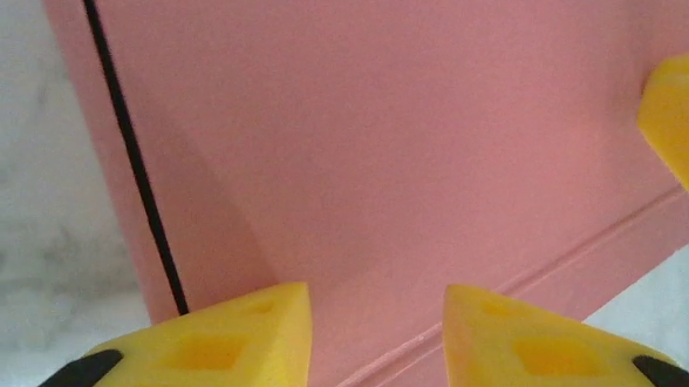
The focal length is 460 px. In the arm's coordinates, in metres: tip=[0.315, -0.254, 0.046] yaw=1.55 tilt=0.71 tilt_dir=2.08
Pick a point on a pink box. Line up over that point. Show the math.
Pink box: at (366, 93)
Going straight down, the gripper lands at: (358, 293)
Offset right in the image ≈ 0.002 m
Offset up in the image ≈ 0.043 m
Image right, in the arm's axes = (cos(yaw), sin(yaw)) = (cos(1.55), sin(1.55)) = (0.021, 1.000)
Image up, in the arm's axes = (-sin(yaw), cos(yaw)) = (-1.000, 0.021)
Move = offset right × image right + offset up × image up = 0.002 × (0.021, 1.000) + 0.043 × (-1.000, 0.021) = (-0.043, 0.003) m
Target = tip + move = (0.315, -0.254) + (-0.043, 0.003) = (0.272, -0.251) m
Length of the move = √((-0.043)² + 0.003²) = 0.043 m
Lined up before the move (within 0.02 m)? 0.043 ≥ 0.02, so no
